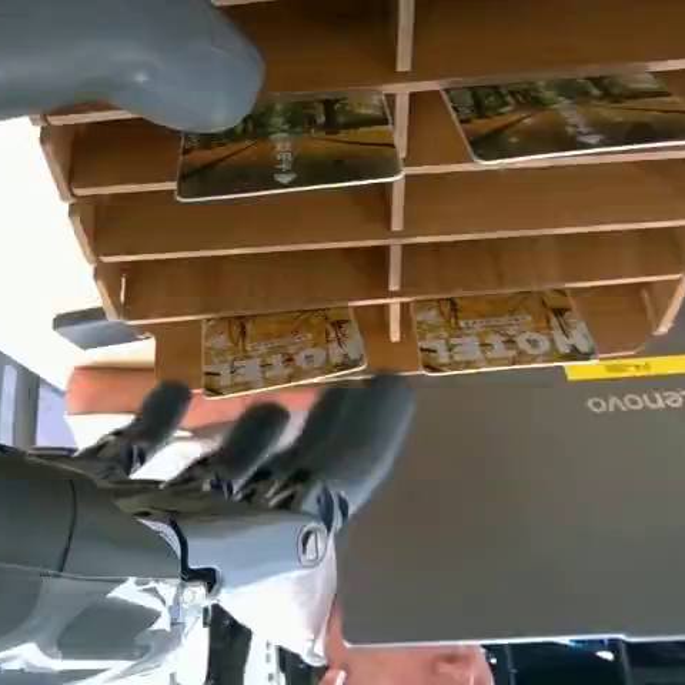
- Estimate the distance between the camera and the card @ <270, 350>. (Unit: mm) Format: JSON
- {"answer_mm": 213}
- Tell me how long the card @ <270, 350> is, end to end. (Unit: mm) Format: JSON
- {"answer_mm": 55}
